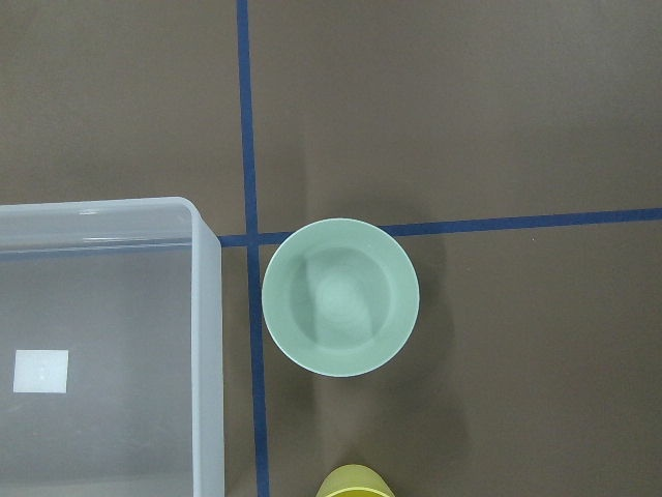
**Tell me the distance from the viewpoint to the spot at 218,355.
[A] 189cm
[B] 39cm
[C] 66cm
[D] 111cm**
B

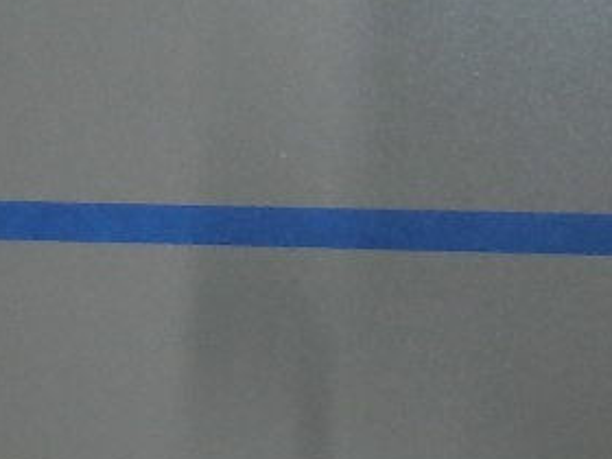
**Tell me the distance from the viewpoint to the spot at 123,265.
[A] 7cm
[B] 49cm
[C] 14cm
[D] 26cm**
D

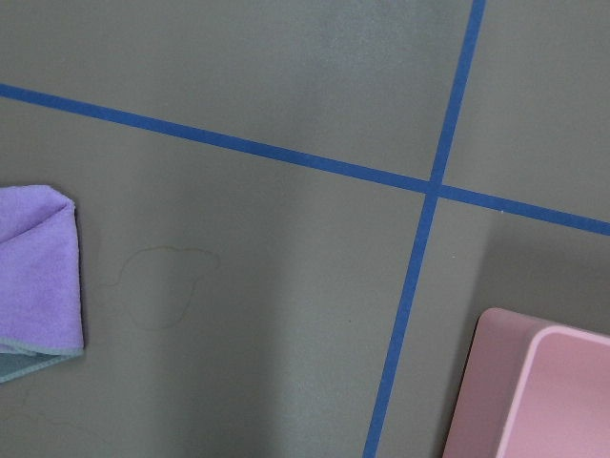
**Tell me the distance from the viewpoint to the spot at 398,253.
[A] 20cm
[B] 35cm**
B

